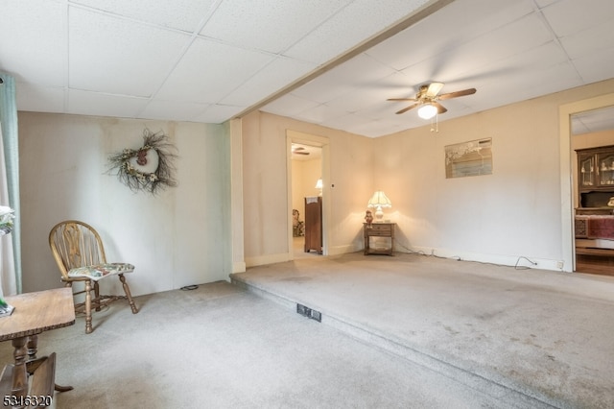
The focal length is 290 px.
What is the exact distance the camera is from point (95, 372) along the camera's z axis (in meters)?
1.99

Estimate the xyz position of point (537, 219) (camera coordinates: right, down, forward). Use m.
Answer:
(3.35, 0.22, 4.23)

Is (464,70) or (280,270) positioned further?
(280,270)

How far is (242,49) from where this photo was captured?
7.29 feet

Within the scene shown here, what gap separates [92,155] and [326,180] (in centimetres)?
363

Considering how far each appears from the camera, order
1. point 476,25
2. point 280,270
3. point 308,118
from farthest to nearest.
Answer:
point 308,118 → point 280,270 → point 476,25

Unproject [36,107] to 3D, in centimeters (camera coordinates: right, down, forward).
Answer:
(-288, -104, 310)

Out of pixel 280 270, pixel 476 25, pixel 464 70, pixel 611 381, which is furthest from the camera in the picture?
pixel 280 270

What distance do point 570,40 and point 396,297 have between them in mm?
2953

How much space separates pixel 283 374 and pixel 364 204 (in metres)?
4.63

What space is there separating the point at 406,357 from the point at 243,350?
122cm

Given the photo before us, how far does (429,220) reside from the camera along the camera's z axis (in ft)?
18.0

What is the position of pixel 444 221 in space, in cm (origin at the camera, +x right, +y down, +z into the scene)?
(249, 30, 526)

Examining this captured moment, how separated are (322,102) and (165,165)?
237cm

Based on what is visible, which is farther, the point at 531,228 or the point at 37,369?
the point at 531,228

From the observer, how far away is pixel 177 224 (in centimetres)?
405

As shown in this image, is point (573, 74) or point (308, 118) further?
point (308, 118)

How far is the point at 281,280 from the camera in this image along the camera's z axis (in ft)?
12.0

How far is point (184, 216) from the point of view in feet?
13.4

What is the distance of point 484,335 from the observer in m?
2.08

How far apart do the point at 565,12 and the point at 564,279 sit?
2.96 meters

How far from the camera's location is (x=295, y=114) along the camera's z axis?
4.83 m

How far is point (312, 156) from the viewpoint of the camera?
886 cm
